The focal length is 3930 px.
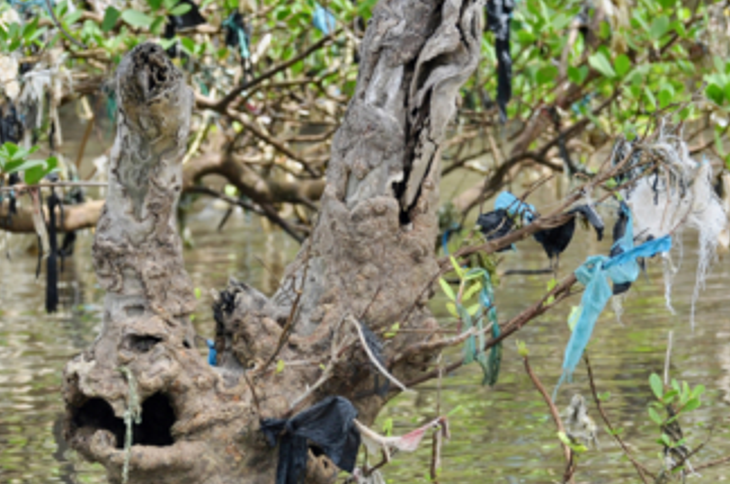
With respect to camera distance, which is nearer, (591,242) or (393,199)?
(393,199)

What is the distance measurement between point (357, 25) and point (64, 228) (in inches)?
126

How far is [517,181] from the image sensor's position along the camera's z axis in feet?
99.7

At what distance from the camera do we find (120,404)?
10672mm

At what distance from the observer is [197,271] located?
99.4ft

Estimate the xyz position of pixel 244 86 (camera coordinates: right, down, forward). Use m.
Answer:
(-0.66, -0.85, 21.38)

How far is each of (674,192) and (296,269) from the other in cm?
138

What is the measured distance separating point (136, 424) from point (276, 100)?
14104 mm

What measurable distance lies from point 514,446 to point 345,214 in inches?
236

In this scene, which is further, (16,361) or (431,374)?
(16,361)

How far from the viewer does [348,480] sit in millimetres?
10832

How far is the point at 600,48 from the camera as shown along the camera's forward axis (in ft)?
63.6

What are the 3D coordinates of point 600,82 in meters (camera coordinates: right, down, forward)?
(1.20, -0.81, 20.01)

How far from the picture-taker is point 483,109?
24.1 meters

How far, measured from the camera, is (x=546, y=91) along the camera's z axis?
2143cm

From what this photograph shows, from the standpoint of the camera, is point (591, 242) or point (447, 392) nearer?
point (447, 392)

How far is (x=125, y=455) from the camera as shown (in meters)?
10.7

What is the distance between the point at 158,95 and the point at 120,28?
10.4 metres

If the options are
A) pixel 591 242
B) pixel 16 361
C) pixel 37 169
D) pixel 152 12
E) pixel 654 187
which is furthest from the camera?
pixel 591 242

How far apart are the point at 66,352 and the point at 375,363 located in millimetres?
12989

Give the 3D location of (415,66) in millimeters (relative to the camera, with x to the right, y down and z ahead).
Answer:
(140, -484, 10842)

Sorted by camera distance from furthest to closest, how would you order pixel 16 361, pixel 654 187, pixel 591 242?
pixel 591 242
pixel 16 361
pixel 654 187

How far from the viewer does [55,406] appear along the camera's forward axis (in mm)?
19360
